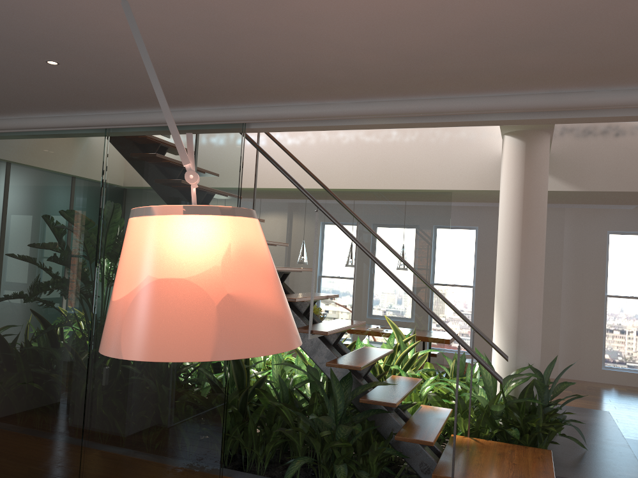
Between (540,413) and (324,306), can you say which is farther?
(324,306)

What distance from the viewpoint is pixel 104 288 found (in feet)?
10.8

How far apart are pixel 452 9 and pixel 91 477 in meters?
3.10

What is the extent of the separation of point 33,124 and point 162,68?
4.82 feet

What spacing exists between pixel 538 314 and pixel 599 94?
77.9 inches

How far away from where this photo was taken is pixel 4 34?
7.05 feet

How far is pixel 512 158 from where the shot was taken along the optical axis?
4.02 m

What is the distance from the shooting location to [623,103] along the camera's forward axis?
234 centimetres

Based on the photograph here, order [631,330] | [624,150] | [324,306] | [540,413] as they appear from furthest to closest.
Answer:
[631,330]
[324,306]
[624,150]
[540,413]

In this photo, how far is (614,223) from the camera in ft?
28.7

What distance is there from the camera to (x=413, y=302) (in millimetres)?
5147

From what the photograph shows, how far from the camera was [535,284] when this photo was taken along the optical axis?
3.93 meters

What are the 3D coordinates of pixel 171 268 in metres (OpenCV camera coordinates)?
(-0.23, 0.05, 0.88)

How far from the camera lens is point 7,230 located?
360 centimetres

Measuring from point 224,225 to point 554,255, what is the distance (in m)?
8.87

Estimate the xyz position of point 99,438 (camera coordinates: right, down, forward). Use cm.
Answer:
(-127, 115, 325)

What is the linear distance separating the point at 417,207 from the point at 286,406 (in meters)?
2.54

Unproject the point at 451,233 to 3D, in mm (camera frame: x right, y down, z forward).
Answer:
(2273, -87, 9706)

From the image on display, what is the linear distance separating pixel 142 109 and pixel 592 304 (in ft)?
25.8

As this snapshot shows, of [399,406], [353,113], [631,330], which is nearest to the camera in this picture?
[353,113]

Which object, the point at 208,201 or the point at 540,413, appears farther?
the point at 540,413

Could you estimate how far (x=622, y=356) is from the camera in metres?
8.66

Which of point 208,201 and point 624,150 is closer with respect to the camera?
point 208,201
